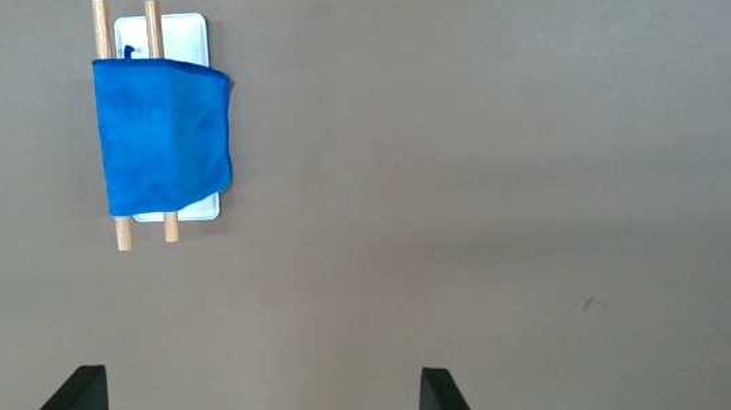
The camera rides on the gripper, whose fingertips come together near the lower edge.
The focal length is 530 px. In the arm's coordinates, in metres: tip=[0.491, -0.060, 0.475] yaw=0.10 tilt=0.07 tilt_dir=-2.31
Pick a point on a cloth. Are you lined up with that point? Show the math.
Cloth: at (163, 108)
Going straight down, the gripper lands at: (311, 196)
Error right in the picture ≈ -0.139 m
Error up in the picture ≈ 0.103 m
Picture right, in the arm's axes = (cos(yaw), sin(yaw)) = (cos(0.10), sin(0.10)) = (0.995, 0.100)
Picture up, in the arm's axes = (-sin(yaw), cos(yaw)) = (-0.100, 0.995)
Move = error right × picture right + error up × picture up = -0.139 × (0.995, 0.100) + 0.103 × (-0.100, 0.995) = (-0.149, 0.089) m
New position = tip + move = (0.491, -0.060) + (-0.149, 0.089) = (0.342, 0.029) m
Length of the move = √((-0.149)² + 0.089²) = 0.174 m
Lined up (within 0.02 m)? 0.174 ≥ 0.02, so no
